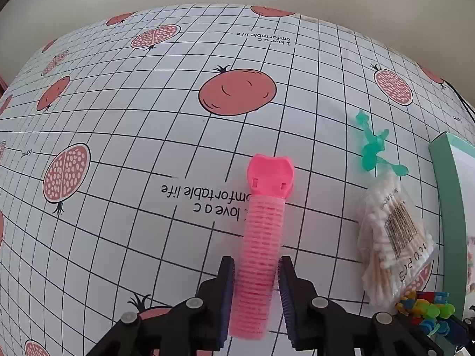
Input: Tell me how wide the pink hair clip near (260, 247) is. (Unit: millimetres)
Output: 21
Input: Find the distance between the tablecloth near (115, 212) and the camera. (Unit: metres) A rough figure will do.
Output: 0.14
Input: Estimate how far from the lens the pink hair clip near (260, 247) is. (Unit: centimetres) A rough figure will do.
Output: 12
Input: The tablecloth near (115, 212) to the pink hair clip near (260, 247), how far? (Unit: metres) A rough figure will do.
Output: 0.11
